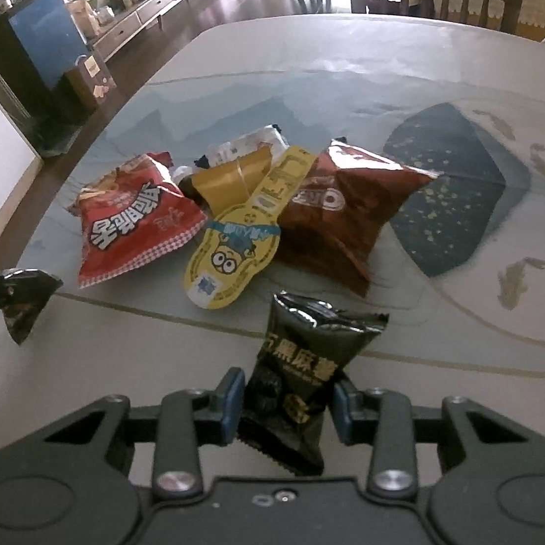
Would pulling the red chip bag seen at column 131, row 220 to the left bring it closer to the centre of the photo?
no
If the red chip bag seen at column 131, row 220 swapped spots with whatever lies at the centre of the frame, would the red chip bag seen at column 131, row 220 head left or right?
right
